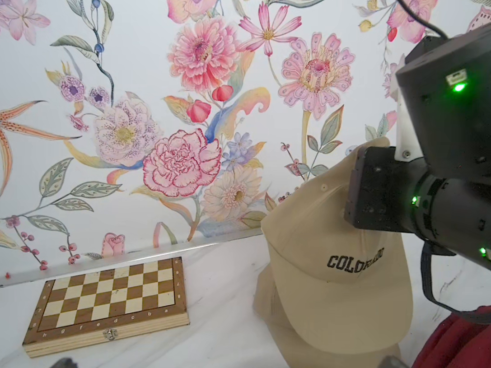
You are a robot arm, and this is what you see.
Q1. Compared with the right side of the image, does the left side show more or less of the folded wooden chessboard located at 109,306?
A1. more

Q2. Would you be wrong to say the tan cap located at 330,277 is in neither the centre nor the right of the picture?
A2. yes

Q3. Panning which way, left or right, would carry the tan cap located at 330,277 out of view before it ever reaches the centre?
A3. left

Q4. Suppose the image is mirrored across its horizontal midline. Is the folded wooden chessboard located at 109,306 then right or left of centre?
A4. left

